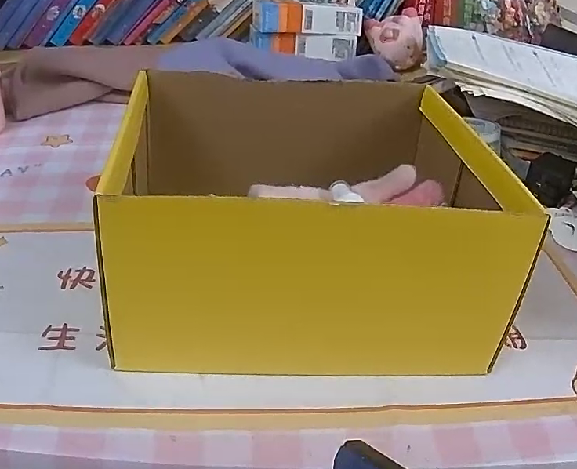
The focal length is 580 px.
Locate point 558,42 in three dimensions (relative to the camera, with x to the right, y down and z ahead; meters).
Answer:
(0.425, -0.296, 0.798)

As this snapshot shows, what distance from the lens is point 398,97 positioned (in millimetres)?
484

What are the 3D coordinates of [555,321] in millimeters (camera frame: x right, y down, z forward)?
(214, 60, 426)

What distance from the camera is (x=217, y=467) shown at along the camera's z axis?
0.934 feet

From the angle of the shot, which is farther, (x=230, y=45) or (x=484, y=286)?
(x=230, y=45)

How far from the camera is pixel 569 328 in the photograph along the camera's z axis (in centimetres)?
42.2

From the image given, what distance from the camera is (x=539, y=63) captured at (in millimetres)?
688

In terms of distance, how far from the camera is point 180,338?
321 mm

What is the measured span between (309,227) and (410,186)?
144 millimetres

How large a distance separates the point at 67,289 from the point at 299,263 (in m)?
0.187

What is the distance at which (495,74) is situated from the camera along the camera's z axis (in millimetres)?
602

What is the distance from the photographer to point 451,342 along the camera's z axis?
13.58 inches

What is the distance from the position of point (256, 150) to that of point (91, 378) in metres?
0.247

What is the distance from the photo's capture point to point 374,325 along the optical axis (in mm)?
330

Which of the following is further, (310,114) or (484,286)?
(310,114)

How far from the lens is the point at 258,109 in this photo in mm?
477

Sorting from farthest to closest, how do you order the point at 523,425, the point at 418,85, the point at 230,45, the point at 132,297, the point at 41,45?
the point at 41,45 > the point at 230,45 > the point at 418,85 > the point at 523,425 > the point at 132,297

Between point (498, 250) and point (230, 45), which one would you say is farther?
point (230, 45)

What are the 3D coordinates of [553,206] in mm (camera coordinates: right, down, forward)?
(292, -37, 594)

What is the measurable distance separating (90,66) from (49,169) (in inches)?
8.62

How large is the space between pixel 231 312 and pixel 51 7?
68.2 cm

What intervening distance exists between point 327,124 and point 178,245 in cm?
24.3

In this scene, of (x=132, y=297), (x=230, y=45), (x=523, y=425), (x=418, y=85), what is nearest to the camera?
(x=132, y=297)
